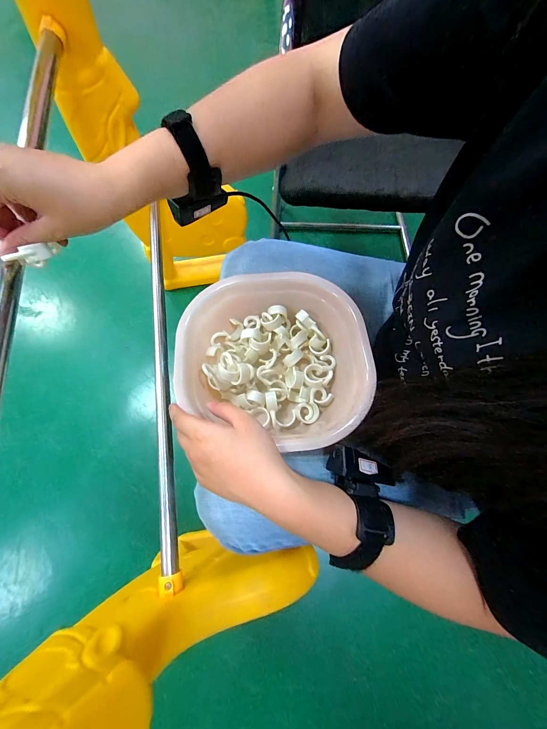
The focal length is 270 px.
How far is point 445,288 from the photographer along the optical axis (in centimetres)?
23.8

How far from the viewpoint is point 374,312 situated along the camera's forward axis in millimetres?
429

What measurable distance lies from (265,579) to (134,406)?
0.669 metres

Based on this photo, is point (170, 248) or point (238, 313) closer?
point (238, 313)

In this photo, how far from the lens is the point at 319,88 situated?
0.833ft

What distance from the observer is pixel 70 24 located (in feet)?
1.426

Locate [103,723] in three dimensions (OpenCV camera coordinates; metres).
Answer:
(-0.130, 0.275, 0.209)

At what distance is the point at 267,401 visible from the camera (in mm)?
382

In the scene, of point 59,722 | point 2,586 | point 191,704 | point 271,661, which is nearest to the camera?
point 59,722

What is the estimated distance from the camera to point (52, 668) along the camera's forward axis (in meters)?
0.251

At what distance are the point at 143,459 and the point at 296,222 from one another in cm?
100.6

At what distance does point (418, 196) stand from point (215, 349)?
0.538 metres

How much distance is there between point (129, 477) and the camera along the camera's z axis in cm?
80.0

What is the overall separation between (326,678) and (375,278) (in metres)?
0.515

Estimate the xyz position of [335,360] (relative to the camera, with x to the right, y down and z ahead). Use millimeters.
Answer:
(91, -5, 400)

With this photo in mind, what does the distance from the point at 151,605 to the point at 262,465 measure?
294mm

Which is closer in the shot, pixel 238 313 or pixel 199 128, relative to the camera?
pixel 199 128

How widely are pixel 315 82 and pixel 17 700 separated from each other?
58.3 centimetres

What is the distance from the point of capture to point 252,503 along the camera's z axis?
0.256 metres

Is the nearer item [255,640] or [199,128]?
[199,128]

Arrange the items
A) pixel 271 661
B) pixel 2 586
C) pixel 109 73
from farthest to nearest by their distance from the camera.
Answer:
pixel 2 586 → pixel 109 73 → pixel 271 661

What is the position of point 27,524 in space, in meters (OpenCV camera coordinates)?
(-0.685, 0.445, 0.758)

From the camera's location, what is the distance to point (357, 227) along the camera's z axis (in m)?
1.072
